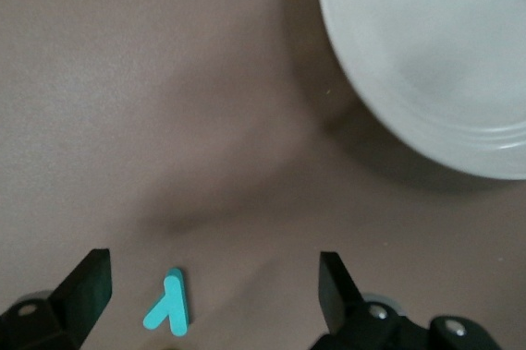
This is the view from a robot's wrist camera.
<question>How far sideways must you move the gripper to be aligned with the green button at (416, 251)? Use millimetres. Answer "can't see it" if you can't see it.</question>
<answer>can't see it</answer>
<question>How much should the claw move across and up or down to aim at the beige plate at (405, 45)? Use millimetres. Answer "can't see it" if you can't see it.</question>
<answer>91 to the right, 99 up</answer>
